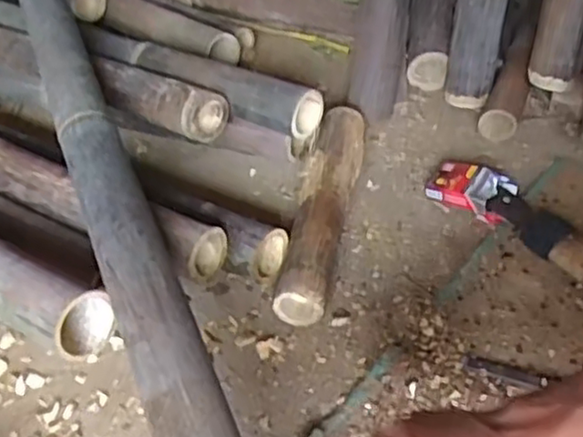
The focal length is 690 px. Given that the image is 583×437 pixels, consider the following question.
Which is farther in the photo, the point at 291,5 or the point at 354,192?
the point at 291,5

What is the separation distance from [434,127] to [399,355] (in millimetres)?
415

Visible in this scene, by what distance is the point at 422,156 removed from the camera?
0.960 meters

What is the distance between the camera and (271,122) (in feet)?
2.901

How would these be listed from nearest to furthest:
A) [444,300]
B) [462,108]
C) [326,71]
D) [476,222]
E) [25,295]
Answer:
[25,295] < [444,300] < [476,222] < [462,108] < [326,71]

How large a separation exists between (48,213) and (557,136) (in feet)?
2.292

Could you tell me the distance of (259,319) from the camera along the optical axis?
0.781m

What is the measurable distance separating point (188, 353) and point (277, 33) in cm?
82.6

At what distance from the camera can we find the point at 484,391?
2.205 ft

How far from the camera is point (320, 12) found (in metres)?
1.235

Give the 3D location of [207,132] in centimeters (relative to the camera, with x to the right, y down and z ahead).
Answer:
(-11.1, -11.4, 91.3)

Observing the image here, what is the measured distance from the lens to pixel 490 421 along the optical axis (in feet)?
1.483

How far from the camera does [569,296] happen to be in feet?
2.445

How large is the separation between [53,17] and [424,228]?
58.0cm

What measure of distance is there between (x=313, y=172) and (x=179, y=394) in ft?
1.293

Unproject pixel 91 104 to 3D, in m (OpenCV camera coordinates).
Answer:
(-0.236, -0.135, 0.824)

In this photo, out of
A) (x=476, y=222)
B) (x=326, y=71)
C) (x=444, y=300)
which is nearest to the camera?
(x=444, y=300)

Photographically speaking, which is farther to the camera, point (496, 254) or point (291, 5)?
point (291, 5)

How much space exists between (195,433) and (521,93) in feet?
2.297

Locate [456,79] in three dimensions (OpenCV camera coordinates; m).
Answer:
(0.246, -0.207, 1.012)

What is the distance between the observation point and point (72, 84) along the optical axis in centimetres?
84.5

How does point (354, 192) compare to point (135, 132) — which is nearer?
point (354, 192)

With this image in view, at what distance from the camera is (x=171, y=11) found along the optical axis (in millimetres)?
1226
